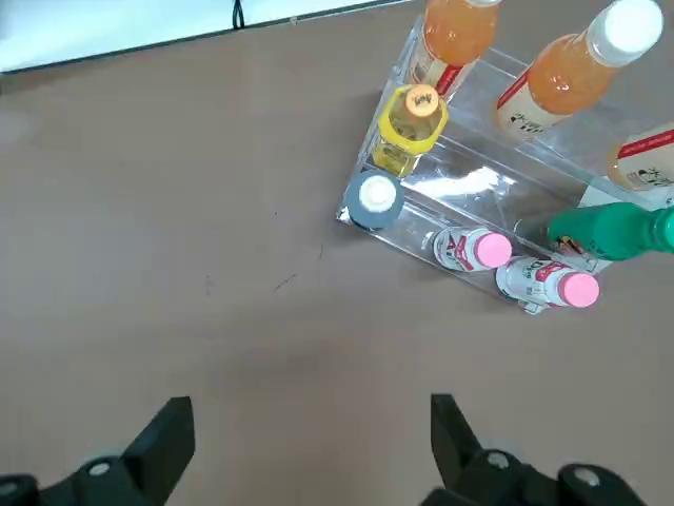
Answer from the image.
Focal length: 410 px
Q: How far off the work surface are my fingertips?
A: The fingertips are 511 millimetres off the work surface.
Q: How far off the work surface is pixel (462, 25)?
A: Relative to the work surface, the height of pixel (462, 25) is 325 millimetres.
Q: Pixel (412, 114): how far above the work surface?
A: Pixel (412, 114) is 306 millimetres above the work surface.
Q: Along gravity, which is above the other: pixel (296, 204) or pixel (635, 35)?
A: The one that's higher is pixel (635, 35).
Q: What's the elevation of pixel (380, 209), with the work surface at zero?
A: Pixel (380, 209) is 220 millimetres above the work surface.
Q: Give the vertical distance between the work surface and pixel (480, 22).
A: Pixel (480, 22) is 327 millimetres above the work surface.
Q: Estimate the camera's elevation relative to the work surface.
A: The lens's height over the work surface is 664 millimetres.
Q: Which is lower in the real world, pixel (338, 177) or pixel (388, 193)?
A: Of pixel (338, 177) and pixel (388, 193), pixel (338, 177) is lower.
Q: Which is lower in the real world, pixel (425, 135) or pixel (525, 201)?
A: The one that's lower is pixel (525, 201).
